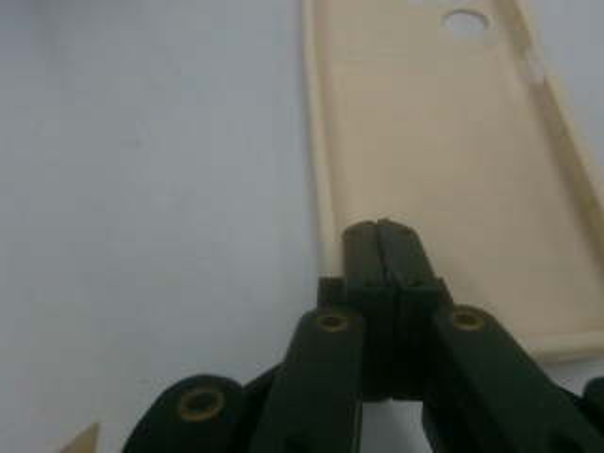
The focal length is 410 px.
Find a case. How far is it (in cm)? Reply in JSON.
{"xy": [452, 153], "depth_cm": 13.9}
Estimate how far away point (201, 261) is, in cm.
12.6
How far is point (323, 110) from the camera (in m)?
0.149
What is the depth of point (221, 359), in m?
0.114
